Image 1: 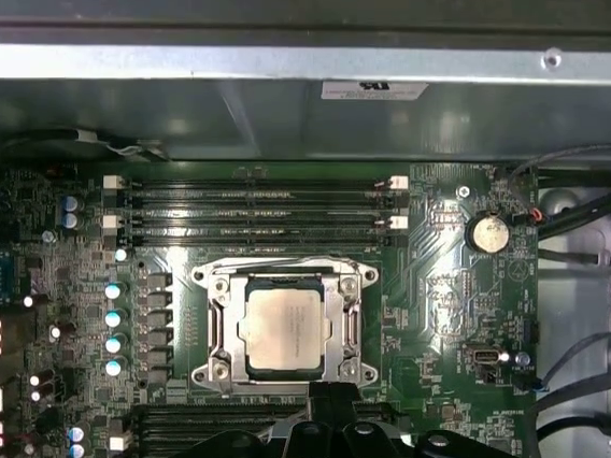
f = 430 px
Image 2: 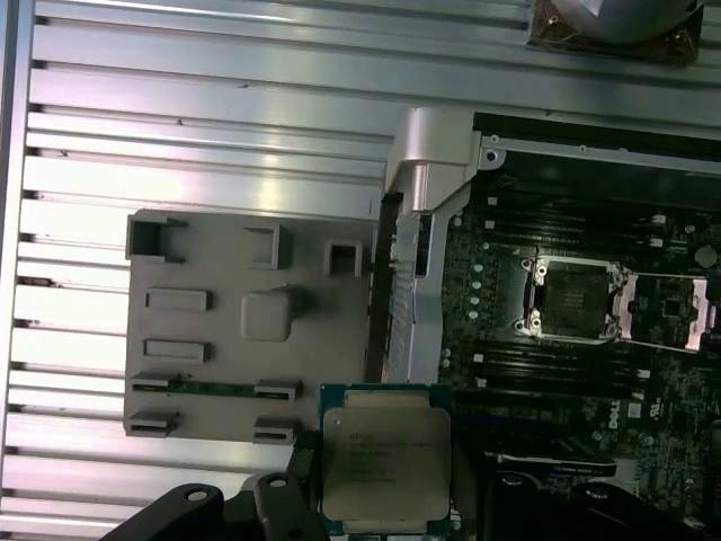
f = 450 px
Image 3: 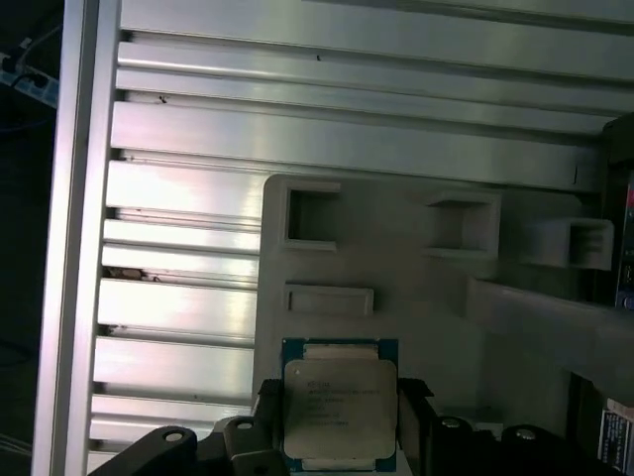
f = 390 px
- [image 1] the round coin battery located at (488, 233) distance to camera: 237 millimeters.
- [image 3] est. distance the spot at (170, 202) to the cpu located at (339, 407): 182 millimeters.
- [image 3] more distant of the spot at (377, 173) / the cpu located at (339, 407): The spot at (377, 173).
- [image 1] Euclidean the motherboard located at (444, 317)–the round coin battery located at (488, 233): 53 millimeters.
